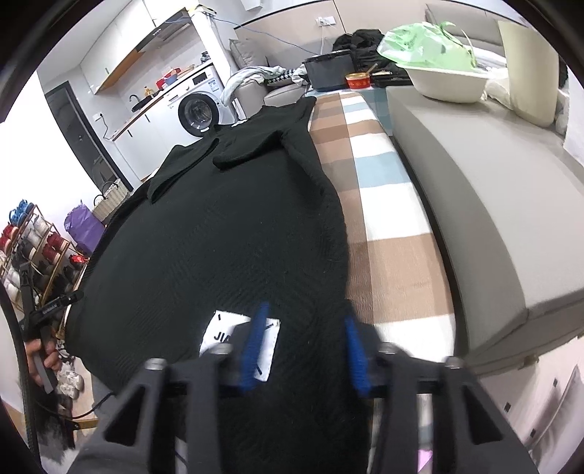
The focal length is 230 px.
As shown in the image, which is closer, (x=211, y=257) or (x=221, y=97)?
(x=211, y=257)

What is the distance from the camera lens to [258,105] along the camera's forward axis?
1448 mm

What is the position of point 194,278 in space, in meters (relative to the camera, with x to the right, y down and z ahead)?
(-0.090, 0.021, 0.173)

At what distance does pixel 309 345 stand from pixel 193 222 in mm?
192

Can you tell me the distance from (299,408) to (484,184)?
149mm

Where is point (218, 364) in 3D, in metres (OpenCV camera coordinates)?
(-0.028, 0.038, 0.066)

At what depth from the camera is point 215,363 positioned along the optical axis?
6.6 centimetres

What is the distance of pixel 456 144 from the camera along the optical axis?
0.379 ft

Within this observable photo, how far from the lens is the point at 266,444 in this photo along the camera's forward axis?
0.255 ft

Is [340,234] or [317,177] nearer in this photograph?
[340,234]

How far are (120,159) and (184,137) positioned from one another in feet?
4.037

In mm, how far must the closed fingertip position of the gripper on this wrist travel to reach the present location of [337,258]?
41

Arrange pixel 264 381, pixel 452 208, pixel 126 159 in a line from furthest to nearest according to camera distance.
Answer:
pixel 126 159, pixel 452 208, pixel 264 381

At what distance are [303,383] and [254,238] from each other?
4.71 inches

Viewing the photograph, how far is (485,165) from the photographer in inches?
3.73

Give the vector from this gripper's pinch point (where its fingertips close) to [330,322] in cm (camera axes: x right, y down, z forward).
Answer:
(1.4, -0.1, -1.7)

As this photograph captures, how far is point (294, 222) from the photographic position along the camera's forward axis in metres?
0.180

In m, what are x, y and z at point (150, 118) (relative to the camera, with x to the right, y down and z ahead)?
(-1.650, -1.473, 1.720)

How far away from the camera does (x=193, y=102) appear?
5.102 ft

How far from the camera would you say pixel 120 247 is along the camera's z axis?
0.277 metres

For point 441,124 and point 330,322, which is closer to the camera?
point 330,322

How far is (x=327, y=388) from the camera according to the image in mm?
93

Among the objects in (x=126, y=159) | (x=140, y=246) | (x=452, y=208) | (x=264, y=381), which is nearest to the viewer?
(x=264, y=381)

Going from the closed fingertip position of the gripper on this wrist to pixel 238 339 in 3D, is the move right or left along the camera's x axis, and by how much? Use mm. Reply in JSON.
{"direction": "left", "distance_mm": 26}

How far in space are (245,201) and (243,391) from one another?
0.191 meters

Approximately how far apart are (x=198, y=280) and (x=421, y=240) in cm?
17.1

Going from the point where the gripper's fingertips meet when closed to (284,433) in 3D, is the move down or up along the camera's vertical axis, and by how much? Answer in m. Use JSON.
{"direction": "down", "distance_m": 0.049}
